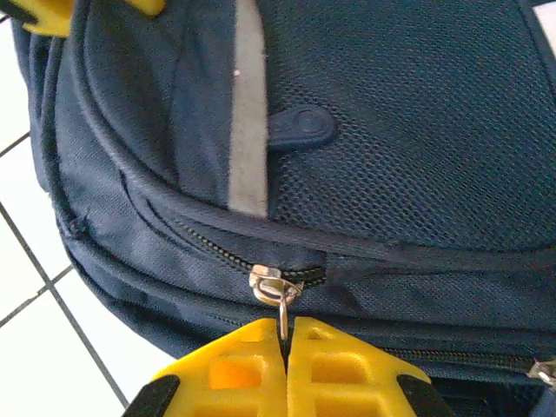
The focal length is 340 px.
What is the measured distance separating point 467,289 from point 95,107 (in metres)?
0.11

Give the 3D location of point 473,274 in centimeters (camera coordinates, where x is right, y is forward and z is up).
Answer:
(5.2, 8.9, -1.6)

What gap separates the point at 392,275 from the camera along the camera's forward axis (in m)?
0.09

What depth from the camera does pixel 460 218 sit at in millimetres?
92

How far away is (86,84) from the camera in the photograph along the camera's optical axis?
95 mm

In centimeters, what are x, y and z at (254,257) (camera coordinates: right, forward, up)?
(-0.6, 9.4, -1.2)

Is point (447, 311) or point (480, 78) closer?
point (447, 311)

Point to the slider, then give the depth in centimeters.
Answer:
(271, 282), 9.2 centimeters

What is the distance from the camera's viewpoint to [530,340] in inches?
3.54

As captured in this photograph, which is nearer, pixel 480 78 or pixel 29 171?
pixel 480 78

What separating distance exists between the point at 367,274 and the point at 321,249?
0.01 meters

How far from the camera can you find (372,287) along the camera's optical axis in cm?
9.3

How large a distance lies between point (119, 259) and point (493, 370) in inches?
4.58

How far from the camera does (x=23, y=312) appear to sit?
208 mm

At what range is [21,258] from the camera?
216 mm

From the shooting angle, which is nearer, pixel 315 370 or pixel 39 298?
pixel 315 370

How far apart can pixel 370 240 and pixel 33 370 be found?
0.22 m

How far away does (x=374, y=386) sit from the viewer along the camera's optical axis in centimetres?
5.9
